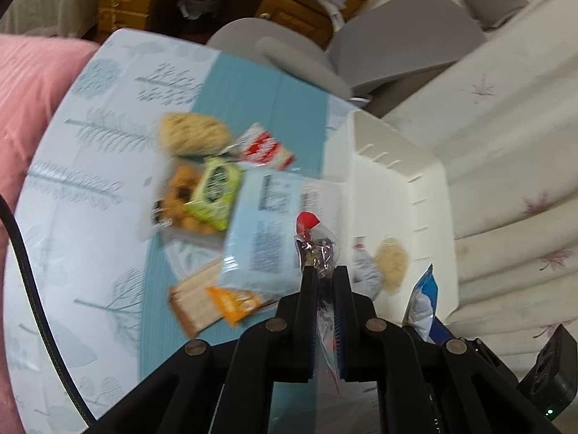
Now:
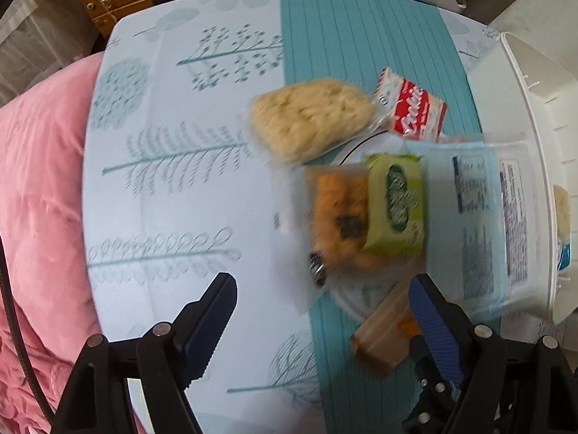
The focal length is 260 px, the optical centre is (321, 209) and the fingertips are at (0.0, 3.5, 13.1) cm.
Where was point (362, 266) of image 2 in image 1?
[187, 226]
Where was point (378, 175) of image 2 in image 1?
[208, 168]
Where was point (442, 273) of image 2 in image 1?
[236, 246]
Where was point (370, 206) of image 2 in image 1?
[197, 182]
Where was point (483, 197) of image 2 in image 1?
[284, 205]
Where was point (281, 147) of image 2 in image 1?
[164, 141]
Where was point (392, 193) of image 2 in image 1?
[213, 179]
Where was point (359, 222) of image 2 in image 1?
[190, 194]
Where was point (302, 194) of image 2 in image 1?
[167, 171]
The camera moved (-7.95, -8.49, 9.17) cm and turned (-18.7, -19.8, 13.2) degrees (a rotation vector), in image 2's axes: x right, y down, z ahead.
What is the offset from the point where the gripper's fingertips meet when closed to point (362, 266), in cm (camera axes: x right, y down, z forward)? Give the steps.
Match in image 1: (187, 226)
Lens distortion: large, but it has little effect on this depth
Corrected for the turn = (187, 226) rotated by (18.7, 19.8, -13.2) degrees = (283, 160)
Parallax in y = 160 - 266 = -106 px
Pixels from centre = 160 - 209 = -49 px
Depth = (focal length · move down - pixels from centre · move ahead) / parallax = (260 · (-8.49) - (-49) · 9.17) / (-106) = (-2207.4 - (-449.33)) / (-106) = -1758.07 / (-106) = 16.6 cm
Right of the camera = (x - centre x) · depth / focal length = (362 - 321) · 16.6 / 260 = 2.6 cm
Down from the camera = (y - centre y) · depth / focal length = (266 - 209) · 16.6 / 260 = 3.6 cm
From the fingertips = (right, down, depth) - fingertips = (2.6, 3.6, 16.6) - (0.0, 3.5, 13.1) = (2.6, 0.1, 3.5) cm
Is that point where the fingertips would close? no
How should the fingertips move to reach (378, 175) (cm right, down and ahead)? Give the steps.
Match in image 1: (208, 168)
Lens distortion: too large to triangulate
Depth by eye ≈ 15.6 cm
Right of the camera = (x - centre x) · depth / focal length = (378 - 321) · 15.6 / 260 = 3.4 cm
Down from the camera = (y - centre y) · depth / focal length = (175 - 209) · 15.6 / 260 = -2.0 cm
From the fingertips = (right, down, depth) - fingertips = (3.4, -2.0, 15.6) - (0.0, 3.5, 13.1) = (3.4, -5.5, 2.5) cm
Is that point where the fingertips would close? no
